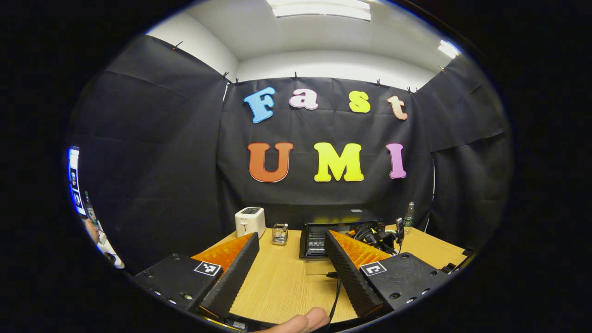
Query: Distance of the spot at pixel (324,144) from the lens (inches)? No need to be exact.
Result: Maybe 38 inches.
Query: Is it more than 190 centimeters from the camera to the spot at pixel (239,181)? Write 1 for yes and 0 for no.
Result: 0
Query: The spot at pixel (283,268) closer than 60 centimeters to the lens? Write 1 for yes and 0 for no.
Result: 1
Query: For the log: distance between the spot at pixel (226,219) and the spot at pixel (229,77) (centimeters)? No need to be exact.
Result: Close to 140 centimeters.
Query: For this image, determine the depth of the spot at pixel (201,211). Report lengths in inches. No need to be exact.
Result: It's 30 inches away.
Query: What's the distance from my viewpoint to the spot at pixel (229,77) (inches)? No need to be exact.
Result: I'd say 41 inches.
